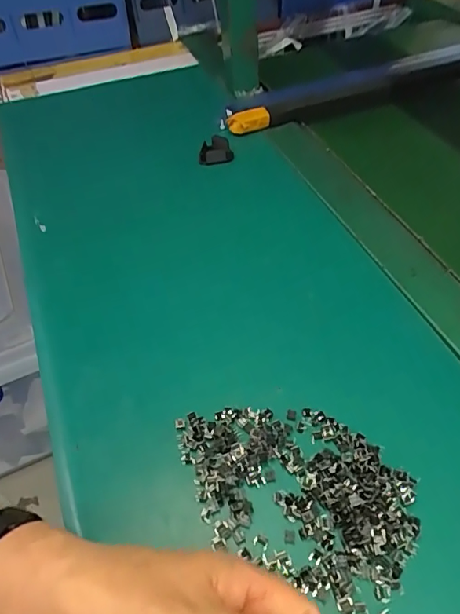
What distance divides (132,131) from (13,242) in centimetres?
39.3

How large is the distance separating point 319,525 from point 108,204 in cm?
86.9

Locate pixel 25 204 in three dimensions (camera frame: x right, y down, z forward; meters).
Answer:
(-0.463, -0.232, 1.053)

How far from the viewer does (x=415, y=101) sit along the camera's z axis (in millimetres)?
659

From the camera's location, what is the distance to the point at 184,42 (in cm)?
77.0

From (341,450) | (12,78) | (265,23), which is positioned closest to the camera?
(341,450)

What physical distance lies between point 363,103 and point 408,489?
529 millimetres

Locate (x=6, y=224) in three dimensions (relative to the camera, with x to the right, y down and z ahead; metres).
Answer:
(-0.486, -0.179, 1.012)

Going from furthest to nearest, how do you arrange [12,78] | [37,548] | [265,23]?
[265,23] > [12,78] > [37,548]

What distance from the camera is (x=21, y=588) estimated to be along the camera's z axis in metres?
0.207

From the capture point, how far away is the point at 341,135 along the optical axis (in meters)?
0.649

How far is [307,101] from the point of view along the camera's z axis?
598mm

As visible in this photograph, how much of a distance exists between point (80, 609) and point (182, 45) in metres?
0.805

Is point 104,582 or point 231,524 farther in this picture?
point 231,524

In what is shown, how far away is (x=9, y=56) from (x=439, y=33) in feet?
2.553

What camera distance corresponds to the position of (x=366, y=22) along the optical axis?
92.1 cm

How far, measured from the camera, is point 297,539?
27.8 centimetres

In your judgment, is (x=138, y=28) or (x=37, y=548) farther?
(x=138, y=28)

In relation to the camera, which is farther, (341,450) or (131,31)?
(131,31)

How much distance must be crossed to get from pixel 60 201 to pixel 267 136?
595mm

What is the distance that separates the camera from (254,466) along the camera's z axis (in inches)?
11.86

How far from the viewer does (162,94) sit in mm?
785

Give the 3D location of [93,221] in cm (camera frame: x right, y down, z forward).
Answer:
(-31.0, -19.3, 105.2)
